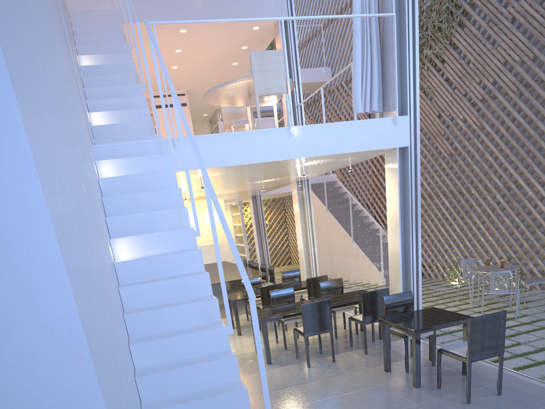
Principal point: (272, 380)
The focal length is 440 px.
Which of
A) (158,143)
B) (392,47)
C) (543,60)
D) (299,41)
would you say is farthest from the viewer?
(299,41)

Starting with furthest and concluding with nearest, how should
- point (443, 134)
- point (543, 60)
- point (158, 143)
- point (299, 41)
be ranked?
point (299, 41) > point (443, 134) > point (543, 60) > point (158, 143)

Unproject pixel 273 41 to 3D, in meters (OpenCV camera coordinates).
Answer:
(0.02, -5.63, 7.27)

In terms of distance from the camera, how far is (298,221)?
451 cm

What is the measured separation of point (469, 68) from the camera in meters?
4.06

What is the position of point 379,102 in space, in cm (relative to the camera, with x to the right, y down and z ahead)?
(66, -171, 269)

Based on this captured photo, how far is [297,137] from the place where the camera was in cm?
248

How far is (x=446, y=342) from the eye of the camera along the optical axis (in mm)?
2950

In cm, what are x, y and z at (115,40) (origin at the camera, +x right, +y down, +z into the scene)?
(-115, -250, 322)

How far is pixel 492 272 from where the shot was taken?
3106 millimetres

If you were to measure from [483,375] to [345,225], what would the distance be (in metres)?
4.04

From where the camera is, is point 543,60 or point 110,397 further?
point 543,60

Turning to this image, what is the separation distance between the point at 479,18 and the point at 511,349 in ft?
10.6

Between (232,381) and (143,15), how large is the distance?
12.2 ft

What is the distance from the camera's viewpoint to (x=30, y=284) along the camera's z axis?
26.1 inches

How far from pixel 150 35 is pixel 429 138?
373 centimetres

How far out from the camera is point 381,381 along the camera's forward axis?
8.04 feet

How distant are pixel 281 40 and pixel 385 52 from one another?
1878mm

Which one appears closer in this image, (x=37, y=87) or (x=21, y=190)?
(x=21, y=190)

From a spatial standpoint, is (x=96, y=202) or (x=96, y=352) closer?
(x=96, y=352)

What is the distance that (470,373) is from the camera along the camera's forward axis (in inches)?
78.8

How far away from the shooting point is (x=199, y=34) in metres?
3.98

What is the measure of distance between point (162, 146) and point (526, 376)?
2250 millimetres
